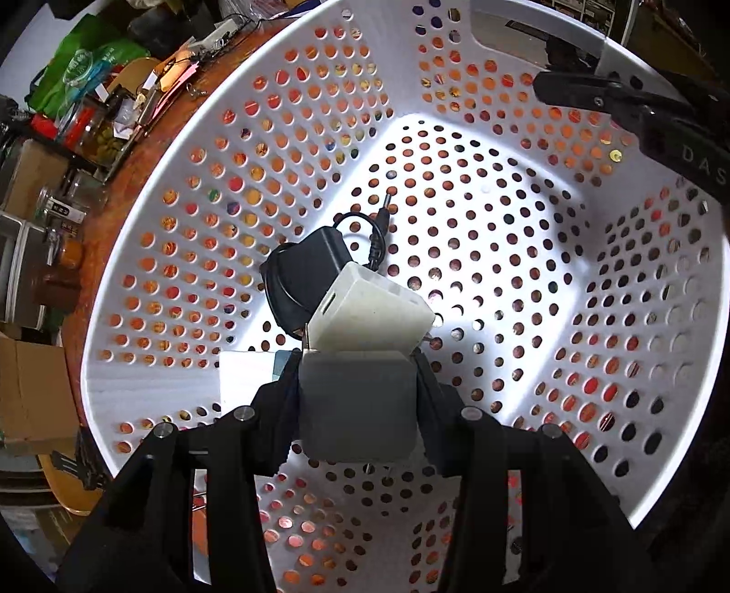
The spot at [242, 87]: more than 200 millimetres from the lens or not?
Nope
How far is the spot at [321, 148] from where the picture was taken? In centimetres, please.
19.1 centimetres
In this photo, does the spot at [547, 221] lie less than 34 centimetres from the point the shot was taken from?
Yep
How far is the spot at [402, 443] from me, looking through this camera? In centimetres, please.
9.6 centimetres
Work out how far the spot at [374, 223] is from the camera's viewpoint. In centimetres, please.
20.1 centimetres
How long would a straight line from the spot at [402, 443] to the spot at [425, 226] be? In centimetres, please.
15.6 centimetres
